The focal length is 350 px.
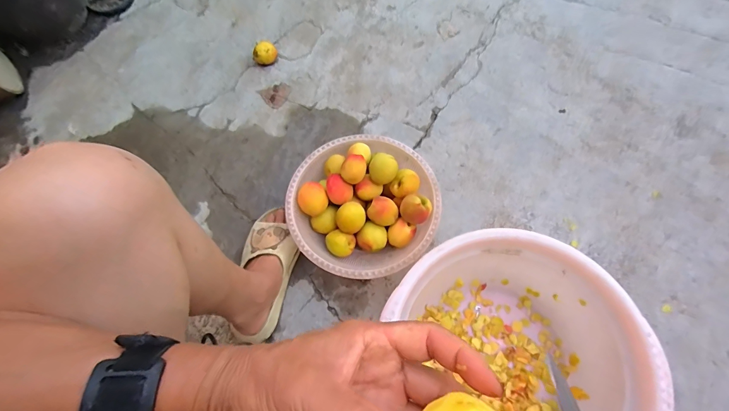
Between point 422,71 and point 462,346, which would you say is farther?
point 422,71

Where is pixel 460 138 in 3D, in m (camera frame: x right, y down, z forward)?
(0.212, -0.148, 0.778)

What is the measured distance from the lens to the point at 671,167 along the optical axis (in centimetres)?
73.1

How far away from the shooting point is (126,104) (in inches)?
32.24

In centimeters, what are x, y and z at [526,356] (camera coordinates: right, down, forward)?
(27.5, 25.7, 60.1)

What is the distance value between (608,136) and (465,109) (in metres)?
0.309

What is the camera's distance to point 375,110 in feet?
2.669

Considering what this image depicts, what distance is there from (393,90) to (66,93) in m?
0.791

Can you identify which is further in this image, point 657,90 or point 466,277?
point 657,90

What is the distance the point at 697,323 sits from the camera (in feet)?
2.042

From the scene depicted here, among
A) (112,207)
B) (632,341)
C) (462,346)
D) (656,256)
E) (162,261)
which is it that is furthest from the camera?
(656,256)

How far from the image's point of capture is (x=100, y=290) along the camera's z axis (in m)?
0.238

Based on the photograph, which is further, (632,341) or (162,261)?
(632,341)

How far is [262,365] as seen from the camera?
192 mm

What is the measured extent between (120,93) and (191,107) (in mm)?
171

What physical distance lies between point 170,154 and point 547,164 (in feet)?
2.651

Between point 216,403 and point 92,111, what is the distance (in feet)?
2.925

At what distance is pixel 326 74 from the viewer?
0.861 m

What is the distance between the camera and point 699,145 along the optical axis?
0.749 m

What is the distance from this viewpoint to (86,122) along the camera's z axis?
80.9 centimetres

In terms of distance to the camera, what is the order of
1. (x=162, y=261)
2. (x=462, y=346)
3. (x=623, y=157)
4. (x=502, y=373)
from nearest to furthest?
(x=462, y=346) < (x=162, y=261) < (x=502, y=373) < (x=623, y=157)

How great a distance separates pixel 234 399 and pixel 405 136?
66.2cm

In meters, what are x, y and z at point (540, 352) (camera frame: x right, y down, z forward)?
(0.299, 0.250, 0.601)
